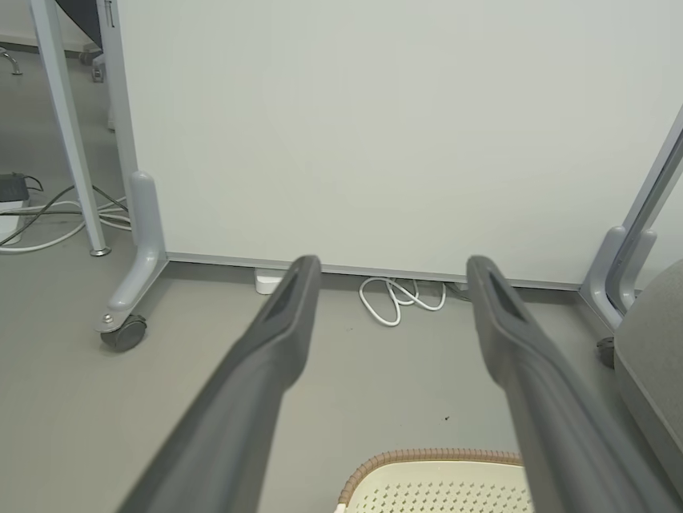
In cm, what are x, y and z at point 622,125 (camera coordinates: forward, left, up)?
(63.4, -51.7, 24.3)

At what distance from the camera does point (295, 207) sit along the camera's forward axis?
76.2cm

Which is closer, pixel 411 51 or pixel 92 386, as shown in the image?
pixel 411 51

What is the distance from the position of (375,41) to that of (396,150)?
0.589ft

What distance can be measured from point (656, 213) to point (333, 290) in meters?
0.721

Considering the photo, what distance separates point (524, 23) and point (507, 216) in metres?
0.350

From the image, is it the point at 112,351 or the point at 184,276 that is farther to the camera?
the point at 184,276

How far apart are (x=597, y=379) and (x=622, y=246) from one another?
30.6 cm

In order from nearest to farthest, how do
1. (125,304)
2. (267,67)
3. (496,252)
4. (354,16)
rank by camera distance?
(354,16), (267,67), (125,304), (496,252)

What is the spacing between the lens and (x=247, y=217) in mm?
779

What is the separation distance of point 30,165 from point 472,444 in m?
1.428

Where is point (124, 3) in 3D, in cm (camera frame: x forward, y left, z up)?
(59.0, 31.2, 36.6)

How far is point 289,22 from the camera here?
587mm

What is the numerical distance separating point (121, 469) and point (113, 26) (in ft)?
2.032

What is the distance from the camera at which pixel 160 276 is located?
885mm

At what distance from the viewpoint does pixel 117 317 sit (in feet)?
2.280

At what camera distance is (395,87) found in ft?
2.060

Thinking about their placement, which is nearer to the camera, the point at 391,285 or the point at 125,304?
the point at 125,304

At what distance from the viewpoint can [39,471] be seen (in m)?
0.550

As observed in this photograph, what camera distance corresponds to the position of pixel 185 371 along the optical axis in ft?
2.262

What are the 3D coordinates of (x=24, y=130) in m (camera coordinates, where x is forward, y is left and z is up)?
(1.473, 1.087, 0.437)

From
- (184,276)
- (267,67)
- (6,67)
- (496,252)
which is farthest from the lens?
(6,67)

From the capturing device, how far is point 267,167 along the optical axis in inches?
28.36
